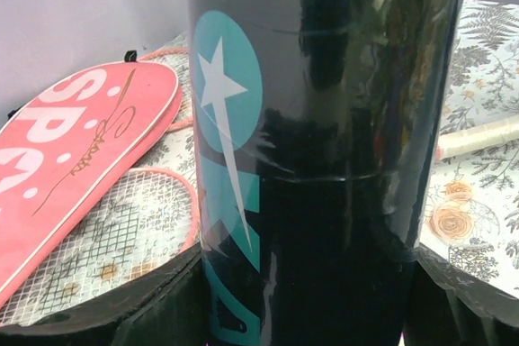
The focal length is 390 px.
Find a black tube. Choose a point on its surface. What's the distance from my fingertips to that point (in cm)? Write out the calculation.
Where the fingertips would meet: pixel (311, 247), depth ≈ 14.9 cm
Black tube: pixel (322, 50), depth ≈ 7.1 cm
Ahead = object depth - fingertip depth = 7.1 - 14.9 = -7.8 cm
Right of the fingertips ≈ 0.3 cm
Down from the fingertips ≈ -4.6 cm
Total distance = sqrt(ahead^2 + right^2 + down^2) = sqrt((-7.8)^2 + 0.3^2 + (-4.6)^2) = 9.1 cm
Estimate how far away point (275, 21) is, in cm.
7.0
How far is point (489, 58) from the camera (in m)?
0.558
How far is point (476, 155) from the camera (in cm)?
43.5
